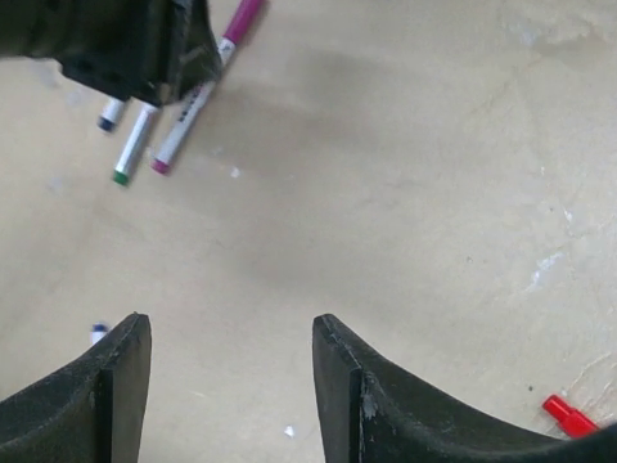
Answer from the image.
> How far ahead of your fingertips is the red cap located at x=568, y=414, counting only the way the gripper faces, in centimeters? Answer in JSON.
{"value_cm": 2.8}
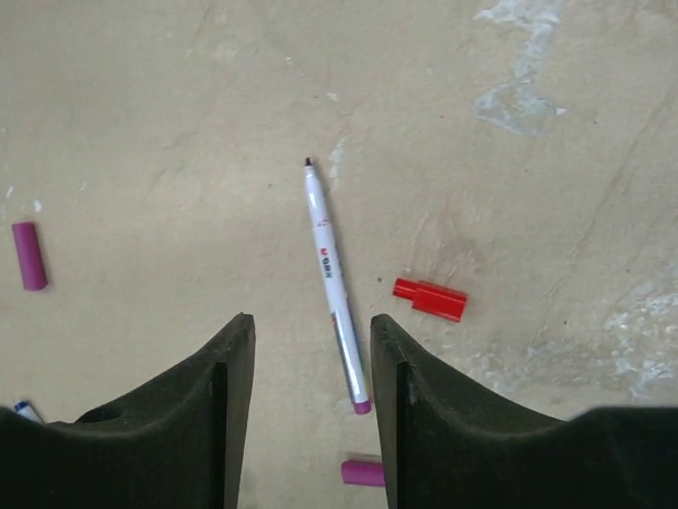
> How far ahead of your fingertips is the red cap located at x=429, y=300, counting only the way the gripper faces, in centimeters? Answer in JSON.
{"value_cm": 4.9}
